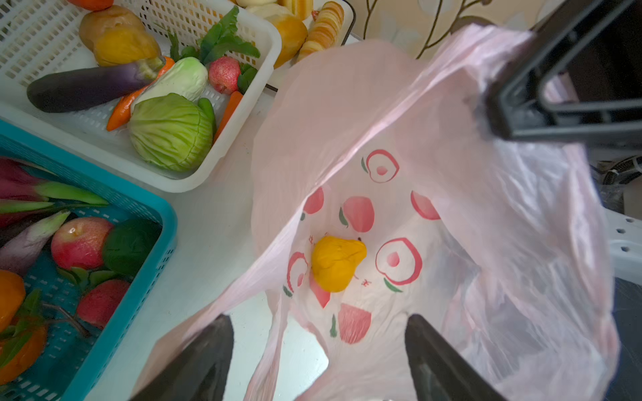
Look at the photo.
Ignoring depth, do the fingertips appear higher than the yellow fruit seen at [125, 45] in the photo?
No.
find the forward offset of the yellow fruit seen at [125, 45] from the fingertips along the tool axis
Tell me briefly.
325 millimetres forward.
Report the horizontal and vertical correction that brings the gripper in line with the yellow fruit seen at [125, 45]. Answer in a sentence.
276 millimetres left and 130 millimetres up should do it.
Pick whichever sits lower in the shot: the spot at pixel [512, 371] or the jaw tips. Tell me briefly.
In the shot, the spot at pixel [512, 371] appears lower than the jaw tips.
